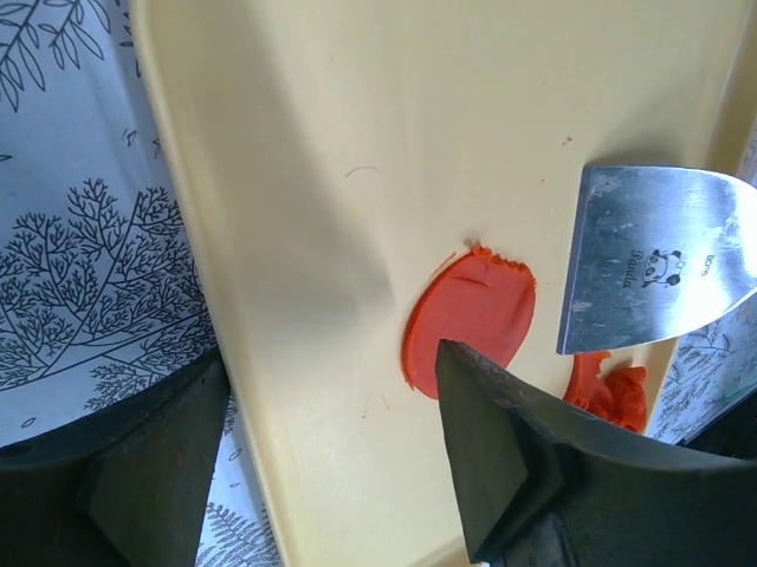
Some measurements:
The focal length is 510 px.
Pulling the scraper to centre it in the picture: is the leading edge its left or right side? Left.
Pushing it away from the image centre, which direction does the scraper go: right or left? Right.
